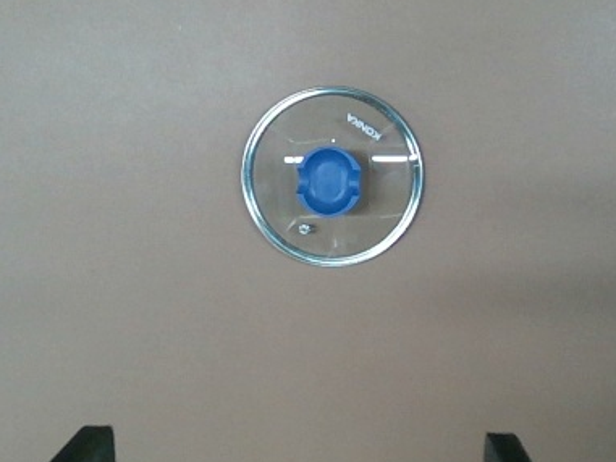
In this image, is the point at x=37, y=91 over 10 inches away from the camera? (Y/N) Y.
In this image, which is closer: the point at x=587, y=209 or the point at x=65, y=393? Answer in a sentence. For the point at x=587, y=209 versus the point at x=65, y=393, closer to the camera is the point at x=587, y=209.
Need depth of the point at x=214, y=461 from the camera. Answer in a sentence. The point at x=214, y=461 appears at a camera distance of 26.4 inches.
The point at x=193, y=141 is how far from the camera? Answer in a sentence. The distance from the camera to the point at x=193, y=141 is 24.2 inches.
Let me know the depth of the point at x=539, y=451. Answer in a sentence. The point at x=539, y=451 has a depth from the camera of 24.8 inches.
Is the point at x=490, y=163 in excess of 10 inches from the lens? (Y/N) Y.
